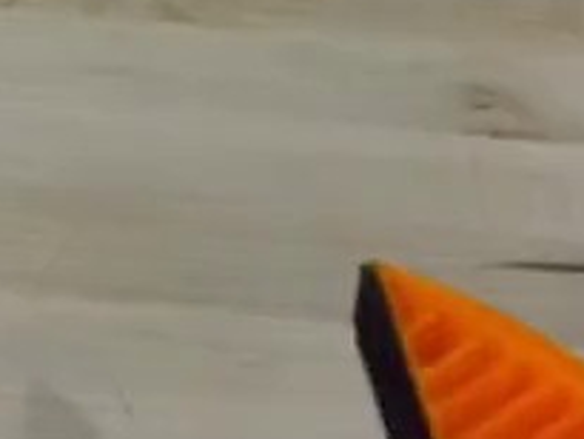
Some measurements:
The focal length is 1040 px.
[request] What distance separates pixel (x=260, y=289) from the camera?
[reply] around 432 mm
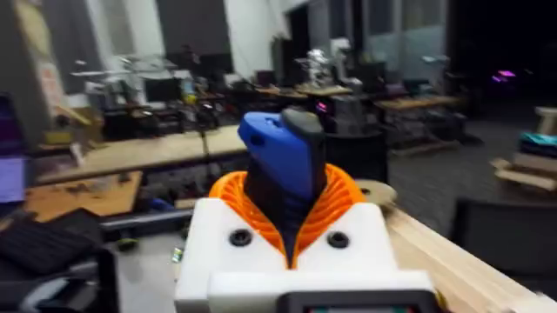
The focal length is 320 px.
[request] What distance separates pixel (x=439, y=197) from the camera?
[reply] around 3025 mm
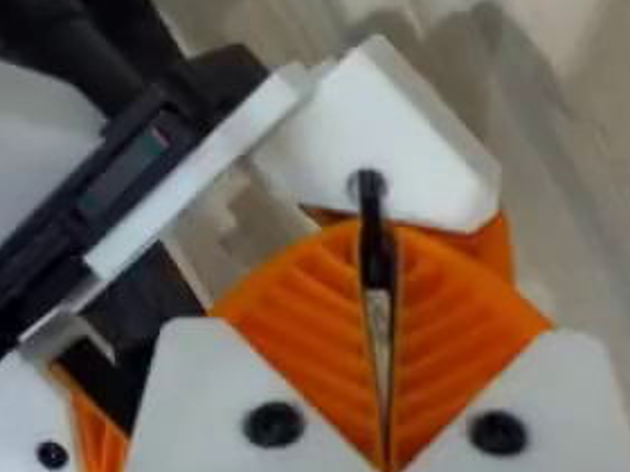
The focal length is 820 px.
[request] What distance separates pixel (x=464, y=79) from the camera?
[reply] around 357 mm
